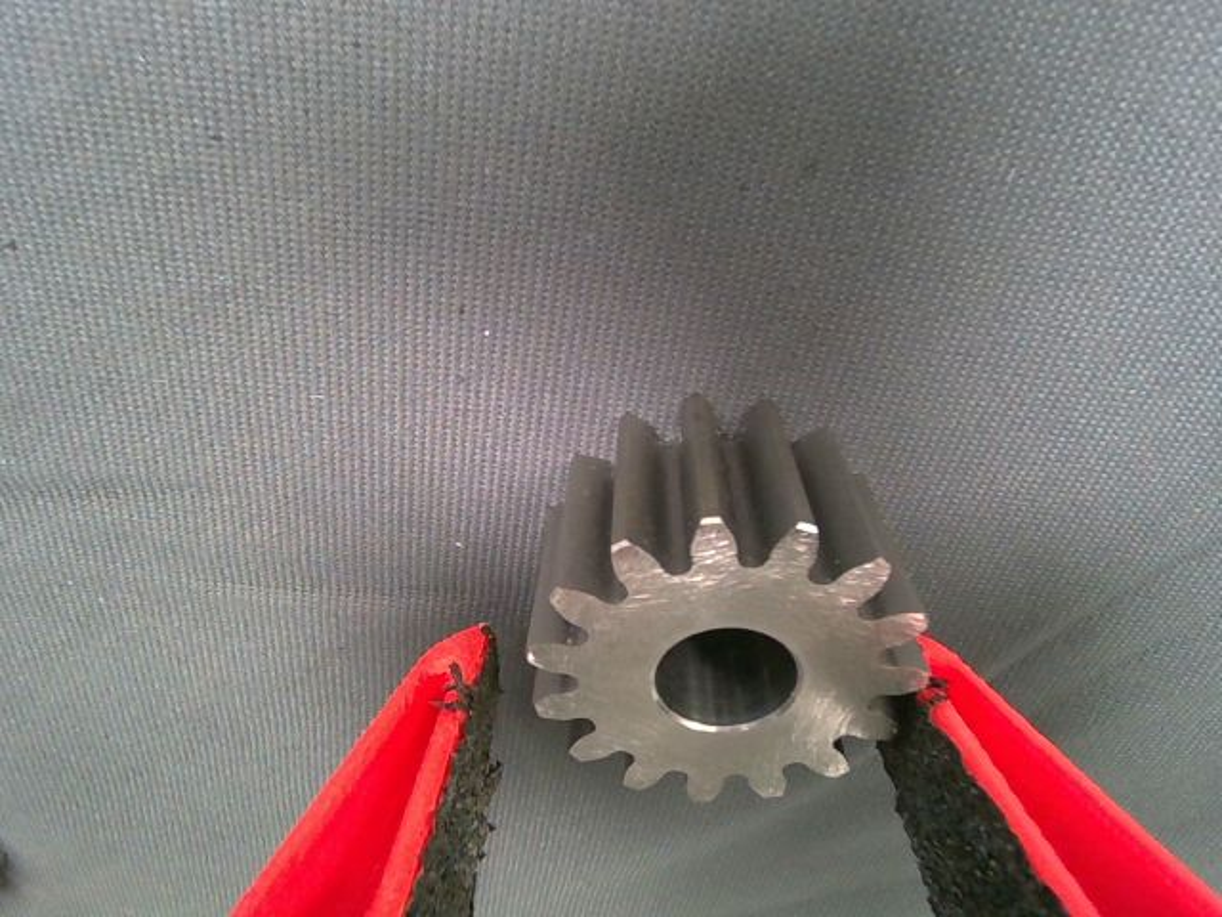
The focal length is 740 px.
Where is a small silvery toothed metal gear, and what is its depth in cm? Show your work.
Location: (728, 619)
Edge pixels: (535, 603), (913, 591)
Apparent size = √((913 - 535)² + (603 - 591)²) = 378 px
Actual size ≈ 3.8 cm
Distance from the camera = focal length × actual size / apparent size = 740 × 3.8 / 378 = 7.4 cm
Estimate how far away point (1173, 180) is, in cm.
7.2
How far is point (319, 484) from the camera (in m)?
0.091
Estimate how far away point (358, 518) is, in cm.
9.4
